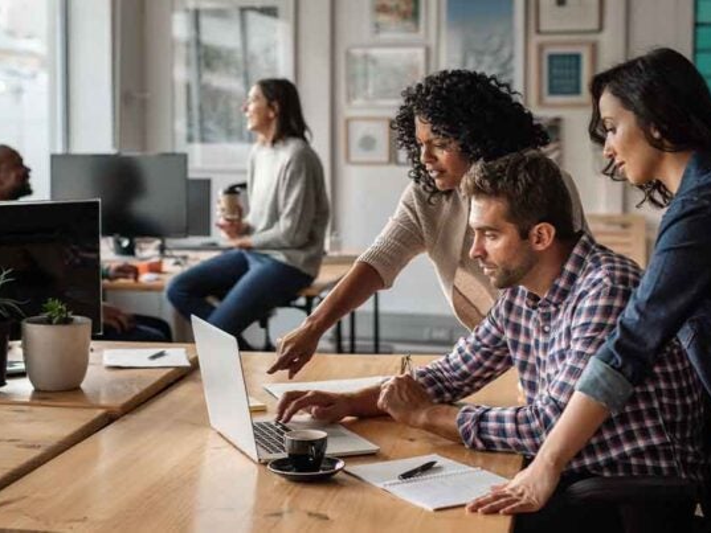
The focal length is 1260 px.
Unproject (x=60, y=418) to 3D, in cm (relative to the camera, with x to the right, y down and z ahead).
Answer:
(-57, 29, 240)

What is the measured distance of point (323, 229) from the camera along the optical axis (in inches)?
217

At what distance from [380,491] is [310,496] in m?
0.12

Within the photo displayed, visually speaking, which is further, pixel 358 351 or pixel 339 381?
pixel 358 351

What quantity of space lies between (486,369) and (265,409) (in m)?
0.45

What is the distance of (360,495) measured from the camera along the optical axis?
1.93 m

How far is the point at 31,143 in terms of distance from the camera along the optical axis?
22.9 ft

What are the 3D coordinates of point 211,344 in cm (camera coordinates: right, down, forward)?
(-26, 14, 224)

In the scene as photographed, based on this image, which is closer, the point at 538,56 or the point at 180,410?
the point at 180,410

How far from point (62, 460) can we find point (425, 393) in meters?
0.71

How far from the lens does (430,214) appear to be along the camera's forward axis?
324 cm

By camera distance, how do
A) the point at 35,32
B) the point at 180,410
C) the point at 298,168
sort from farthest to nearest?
the point at 35,32
the point at 298,168
the point at 180,410

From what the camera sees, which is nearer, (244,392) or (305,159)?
(244,392)

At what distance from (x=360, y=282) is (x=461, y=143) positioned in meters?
0.44

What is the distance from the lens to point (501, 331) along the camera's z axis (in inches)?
98.4

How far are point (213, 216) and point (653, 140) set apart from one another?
5707 mm

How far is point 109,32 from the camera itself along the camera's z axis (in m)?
7.13

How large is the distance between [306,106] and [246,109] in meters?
1.83

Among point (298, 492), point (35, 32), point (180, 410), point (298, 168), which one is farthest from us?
point (35, 32)

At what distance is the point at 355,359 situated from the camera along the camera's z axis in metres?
3.12

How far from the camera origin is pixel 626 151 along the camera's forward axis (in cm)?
207

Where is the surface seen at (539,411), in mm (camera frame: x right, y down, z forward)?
(315, 250, 2166)

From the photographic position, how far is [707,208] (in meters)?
1.92
